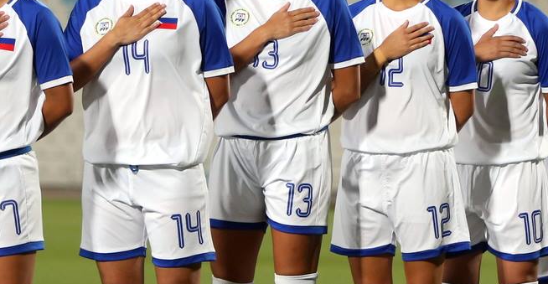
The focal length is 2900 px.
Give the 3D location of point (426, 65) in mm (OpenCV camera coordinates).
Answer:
(579, -290, 11059)

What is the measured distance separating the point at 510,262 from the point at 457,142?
62cm

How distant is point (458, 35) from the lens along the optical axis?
36.4 feet

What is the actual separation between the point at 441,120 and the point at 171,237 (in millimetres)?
1245

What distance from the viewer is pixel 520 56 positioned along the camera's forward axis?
1142cm

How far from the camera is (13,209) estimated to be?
1024 centimetres

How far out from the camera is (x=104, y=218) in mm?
10591

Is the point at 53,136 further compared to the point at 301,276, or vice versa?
the point at 53,136

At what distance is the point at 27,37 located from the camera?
1044 centimetres

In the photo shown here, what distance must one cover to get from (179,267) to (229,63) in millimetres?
773

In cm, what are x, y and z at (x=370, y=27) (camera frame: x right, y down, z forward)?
(38, -45, 1139)

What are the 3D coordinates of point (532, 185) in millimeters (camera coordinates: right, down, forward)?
(1014, 171, 11384)

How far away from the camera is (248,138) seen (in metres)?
11.1

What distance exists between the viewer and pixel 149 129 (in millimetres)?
10488

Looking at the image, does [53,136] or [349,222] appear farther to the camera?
[53,136]

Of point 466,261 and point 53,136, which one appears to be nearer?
point 466,261

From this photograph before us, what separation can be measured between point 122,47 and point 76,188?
1443 inches

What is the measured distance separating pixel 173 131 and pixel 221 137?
2.44 feet

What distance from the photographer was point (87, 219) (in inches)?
420

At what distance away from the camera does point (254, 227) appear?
11.2m

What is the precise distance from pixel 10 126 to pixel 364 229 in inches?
60.6
